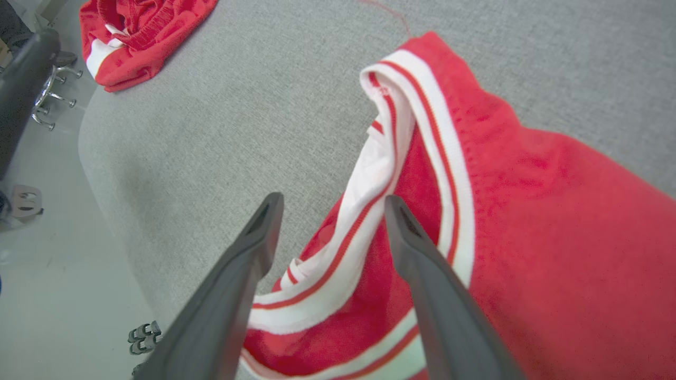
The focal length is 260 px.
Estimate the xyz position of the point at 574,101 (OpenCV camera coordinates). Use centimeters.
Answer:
(11.7, -4.2, 12.2)

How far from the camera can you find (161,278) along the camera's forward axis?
0.203 meters

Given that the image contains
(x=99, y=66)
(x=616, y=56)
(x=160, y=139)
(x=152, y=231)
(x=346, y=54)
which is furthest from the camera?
(x=99, y=66)

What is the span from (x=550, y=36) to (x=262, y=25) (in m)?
0.212

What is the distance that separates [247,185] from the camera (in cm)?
18.3

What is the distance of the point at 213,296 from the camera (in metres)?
0.063

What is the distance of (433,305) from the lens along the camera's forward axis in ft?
0.214

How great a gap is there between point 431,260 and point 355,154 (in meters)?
0.093

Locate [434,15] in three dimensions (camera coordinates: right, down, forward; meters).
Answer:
(0.063, -0.112, 0.165)

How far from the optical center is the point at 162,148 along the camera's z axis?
0.237 meters

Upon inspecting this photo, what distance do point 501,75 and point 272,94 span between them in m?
0.150

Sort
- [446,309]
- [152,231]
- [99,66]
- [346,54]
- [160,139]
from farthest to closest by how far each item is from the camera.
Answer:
[99,66], [160,139], [152,231], [346,54], [446,309]

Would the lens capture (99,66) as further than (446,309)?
Yes

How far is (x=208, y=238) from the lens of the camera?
0.618ft

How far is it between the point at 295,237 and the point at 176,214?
0.386 ft

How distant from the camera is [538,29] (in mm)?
139

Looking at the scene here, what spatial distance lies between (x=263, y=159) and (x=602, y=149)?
187 mm

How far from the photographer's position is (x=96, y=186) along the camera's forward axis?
279 mm

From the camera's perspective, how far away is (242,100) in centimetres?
20.7

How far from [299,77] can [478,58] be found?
0.387 ft

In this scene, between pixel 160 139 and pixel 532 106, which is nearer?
pixel 532 106

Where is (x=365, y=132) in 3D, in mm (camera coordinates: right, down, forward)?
(17, -33, 157)

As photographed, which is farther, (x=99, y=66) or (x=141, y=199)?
(x=99, y=66)
